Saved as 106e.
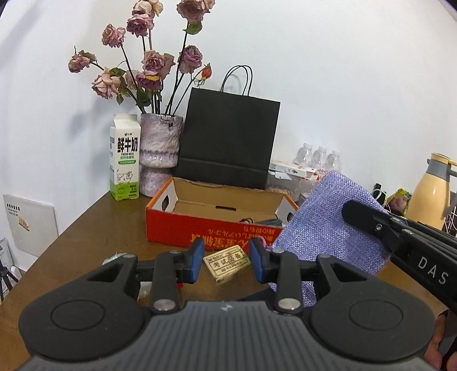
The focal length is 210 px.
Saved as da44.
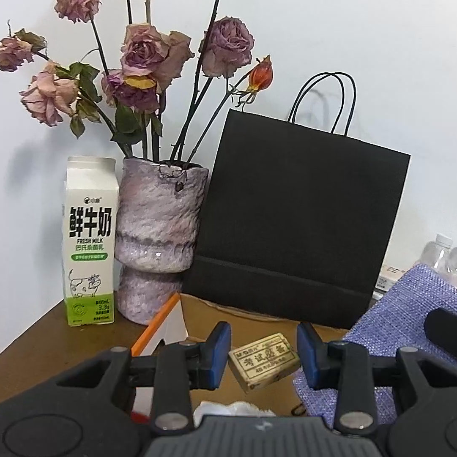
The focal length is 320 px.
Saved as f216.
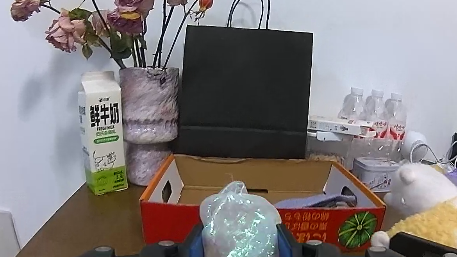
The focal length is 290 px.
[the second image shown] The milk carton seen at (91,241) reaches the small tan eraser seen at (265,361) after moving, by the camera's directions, 9 inches right, 2 inches down and 9 inches back.
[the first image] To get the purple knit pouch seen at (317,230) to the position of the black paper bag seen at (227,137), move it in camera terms 3 inches left, 7 inches up and 16 inches forward.
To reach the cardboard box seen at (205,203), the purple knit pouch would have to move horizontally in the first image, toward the left.
